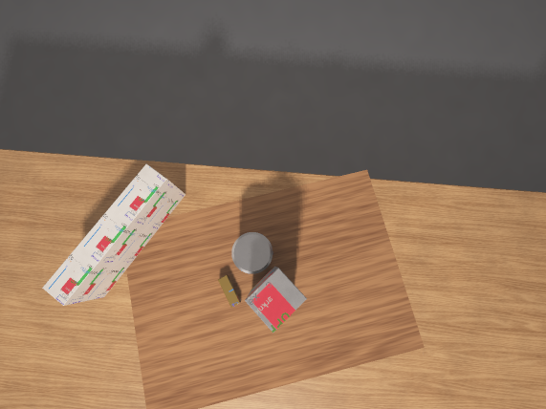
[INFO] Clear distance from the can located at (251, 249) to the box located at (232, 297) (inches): 1.2
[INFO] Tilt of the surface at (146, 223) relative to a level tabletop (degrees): 90
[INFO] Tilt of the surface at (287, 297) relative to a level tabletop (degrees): 0
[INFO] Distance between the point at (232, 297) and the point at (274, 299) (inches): 7.8
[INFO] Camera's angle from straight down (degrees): 10
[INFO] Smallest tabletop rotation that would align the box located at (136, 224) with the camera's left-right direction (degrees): 54
